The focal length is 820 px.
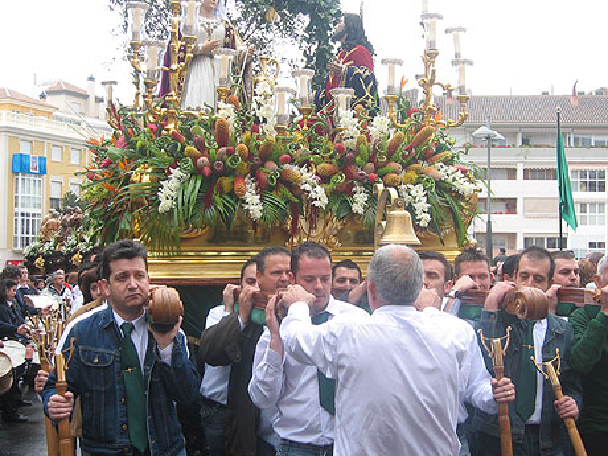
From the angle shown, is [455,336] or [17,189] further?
[17,189]

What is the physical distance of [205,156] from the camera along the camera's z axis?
6180mm

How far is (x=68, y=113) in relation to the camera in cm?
5266

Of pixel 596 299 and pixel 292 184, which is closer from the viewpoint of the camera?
pixel 596 299

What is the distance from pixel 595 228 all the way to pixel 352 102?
1595 inches

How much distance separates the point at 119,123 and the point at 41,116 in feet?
154

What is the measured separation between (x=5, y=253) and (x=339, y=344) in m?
49.1

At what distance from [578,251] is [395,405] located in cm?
4421

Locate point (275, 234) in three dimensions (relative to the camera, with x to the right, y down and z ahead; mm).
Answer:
(-224, 52, 6495)

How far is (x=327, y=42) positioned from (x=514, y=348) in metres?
5.41

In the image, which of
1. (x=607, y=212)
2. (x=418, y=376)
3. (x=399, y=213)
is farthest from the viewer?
(x=607, y=212)

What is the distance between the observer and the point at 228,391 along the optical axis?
14.8ft

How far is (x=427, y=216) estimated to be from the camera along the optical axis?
647 cm

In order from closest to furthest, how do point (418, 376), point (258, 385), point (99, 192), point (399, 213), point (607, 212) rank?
1. point (418, 376)
2. point (258, 385)
3. point (399, 213)
4. point (99, 192)
5. point (607, 212)

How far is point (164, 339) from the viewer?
3.90m

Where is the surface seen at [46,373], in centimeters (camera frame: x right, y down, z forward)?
(-129, 73, 417)

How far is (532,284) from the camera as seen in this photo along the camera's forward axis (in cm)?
470

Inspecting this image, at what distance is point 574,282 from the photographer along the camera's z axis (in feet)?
16.9

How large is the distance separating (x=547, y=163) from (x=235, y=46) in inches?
1516

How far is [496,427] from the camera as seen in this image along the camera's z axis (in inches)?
176

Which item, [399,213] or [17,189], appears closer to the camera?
[399,213]

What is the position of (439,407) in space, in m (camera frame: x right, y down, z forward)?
(0.56, 0.74, 3.40)

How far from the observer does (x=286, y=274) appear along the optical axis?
439 cm
